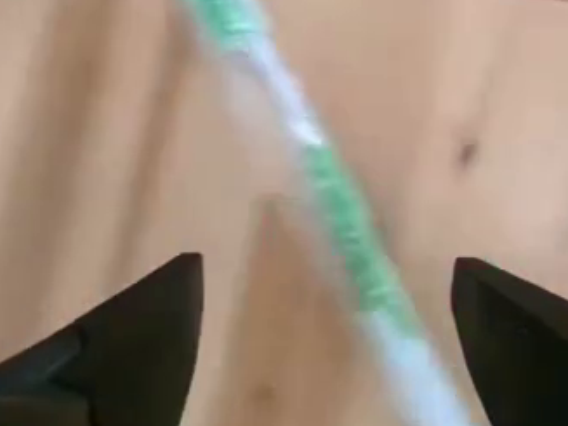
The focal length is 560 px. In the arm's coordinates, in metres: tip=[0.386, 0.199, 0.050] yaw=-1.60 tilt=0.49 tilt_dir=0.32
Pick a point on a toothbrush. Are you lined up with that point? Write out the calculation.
Toothbrush: pixel (228, 14)
Where the gripper would land: (347, 263)
Offset right in the image: about -0.036 m
Offset up in the image: about 0.076 m
Image right, in the arm's axes = (cos(yaw), sin(yaw)) = (cos(-1.60), sin(-1.60)) = (-0.029, -1.000)
Image up, in the arm's axes = (-sin(yaw), cos(yaw)) = (1.000, -0.029)
Move = offset right * image right + offset up * image up = -0.036 * (-0.029, -1.000) + 0.076 * (1.000, -0.029) = (0.077, 0.034) m
New position = tip + move = (0.386, 0.199) + (0.077, 0.034) = (0.463, 0.233) m
Distance to move = sqrt(0.077^2 + 0.034^2) = 0.084 m
Lined up (within 0.02 m)? 0.084 >= 0.02, so no
